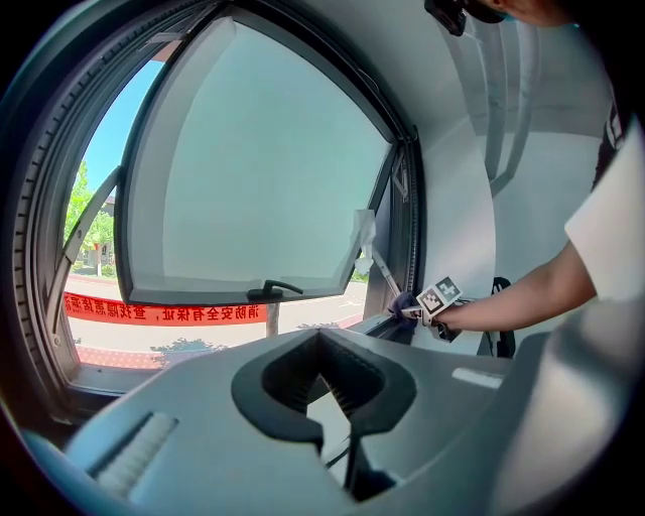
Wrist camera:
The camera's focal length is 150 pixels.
> The surface at [448, 268] to the surface at [381, 128], how far? Roughly is fine.
62 centimeters
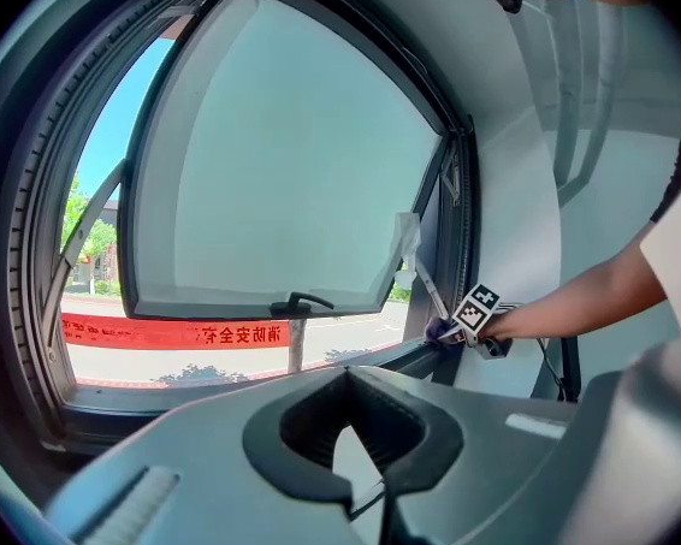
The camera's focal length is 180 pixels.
> The surface at [501, 343] to the surface at [517, 284], how far? Roughly is fine.
23 centimeters
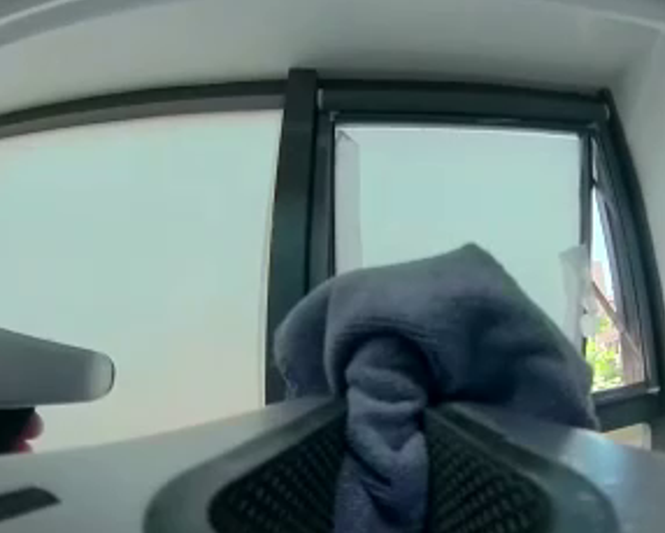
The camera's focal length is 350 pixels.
> The surface at [108, 417] to the surface at [601, 250], how far? Roughly is fine.
151 centimeters
